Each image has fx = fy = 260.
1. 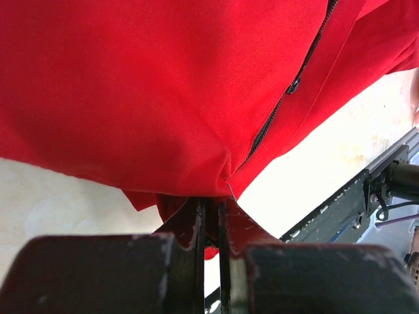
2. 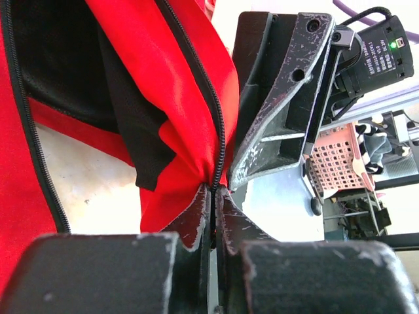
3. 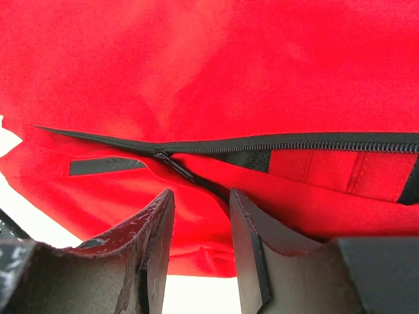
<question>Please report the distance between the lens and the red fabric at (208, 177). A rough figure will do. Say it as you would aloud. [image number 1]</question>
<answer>twelve centimetres</answer>
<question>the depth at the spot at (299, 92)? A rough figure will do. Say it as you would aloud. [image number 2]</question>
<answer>seventeen centimetres</answer>
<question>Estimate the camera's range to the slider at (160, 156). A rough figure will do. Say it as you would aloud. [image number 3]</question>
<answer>nineteen centimetres</answer>
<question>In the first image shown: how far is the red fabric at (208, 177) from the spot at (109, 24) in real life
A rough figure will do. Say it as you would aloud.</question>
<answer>eight centimetres</answer>
